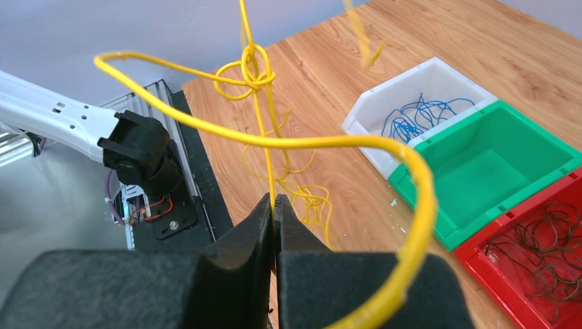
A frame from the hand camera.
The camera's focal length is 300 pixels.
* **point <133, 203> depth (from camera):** 513mm.
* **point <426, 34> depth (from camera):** 622mm.
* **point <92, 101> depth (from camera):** 667mm.
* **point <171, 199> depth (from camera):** 487mm.
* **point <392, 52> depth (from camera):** 611mm.
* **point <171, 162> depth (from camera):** 500mm.
